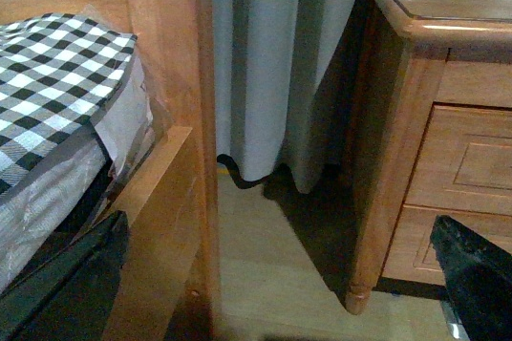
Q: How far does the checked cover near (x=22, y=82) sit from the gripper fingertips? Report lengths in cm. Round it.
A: 22
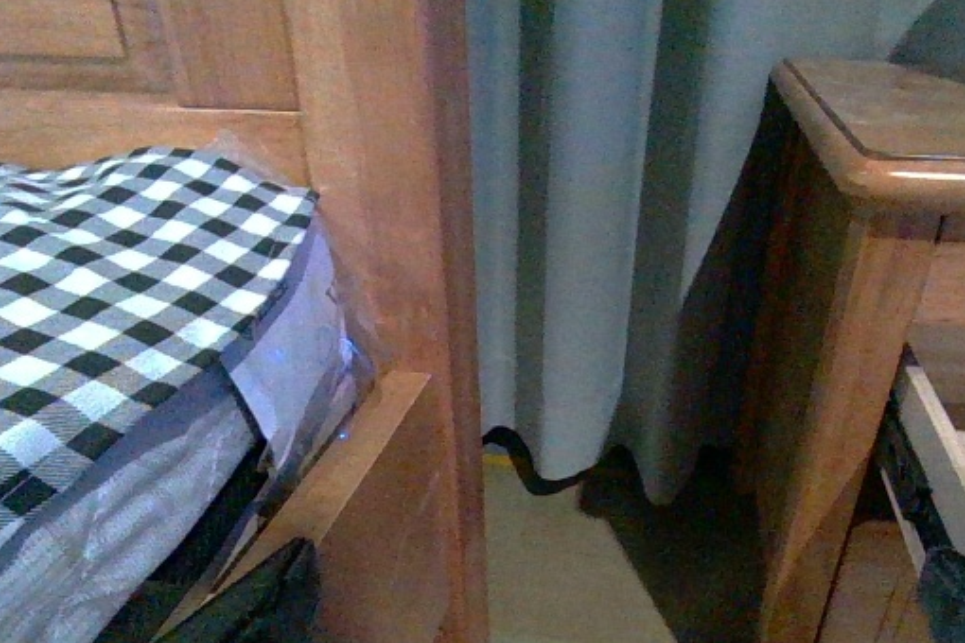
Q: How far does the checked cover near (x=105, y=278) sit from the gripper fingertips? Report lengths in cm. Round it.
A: 22
